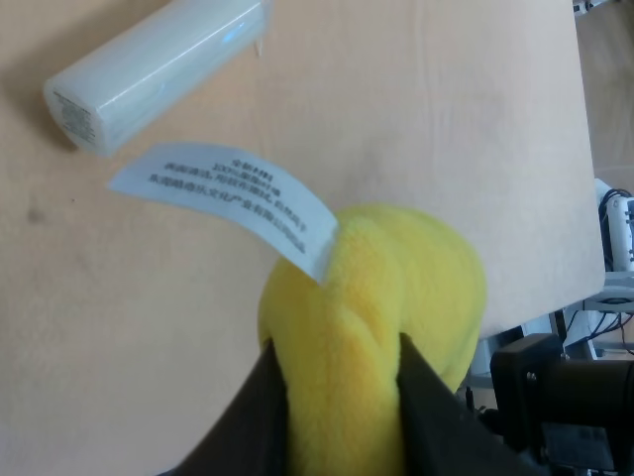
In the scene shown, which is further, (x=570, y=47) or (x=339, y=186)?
(x=570, y=47)

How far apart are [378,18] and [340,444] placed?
0.49 meters

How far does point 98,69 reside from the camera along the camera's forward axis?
31.2cm

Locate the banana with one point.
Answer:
(376, 298)

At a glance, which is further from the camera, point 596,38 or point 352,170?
point 596,38

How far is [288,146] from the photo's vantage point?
44.8 centimetres

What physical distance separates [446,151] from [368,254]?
0.49 m

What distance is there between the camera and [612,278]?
1.05 meters

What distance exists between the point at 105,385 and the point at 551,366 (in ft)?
1.16

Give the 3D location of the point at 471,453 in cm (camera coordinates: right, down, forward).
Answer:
(1.9, 2.7, 7.7)

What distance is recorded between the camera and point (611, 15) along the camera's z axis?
2.14 metres

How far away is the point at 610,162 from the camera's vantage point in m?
2.05

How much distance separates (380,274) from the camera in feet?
0.36

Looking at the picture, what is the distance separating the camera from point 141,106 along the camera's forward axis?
0.33m

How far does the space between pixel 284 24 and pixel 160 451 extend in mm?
308

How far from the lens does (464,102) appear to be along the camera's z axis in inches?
23.59

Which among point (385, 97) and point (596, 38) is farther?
point (596, 38)

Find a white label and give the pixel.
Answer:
(229, 193)

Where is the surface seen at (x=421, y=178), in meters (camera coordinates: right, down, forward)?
(0.092, -0.056, 0.549)
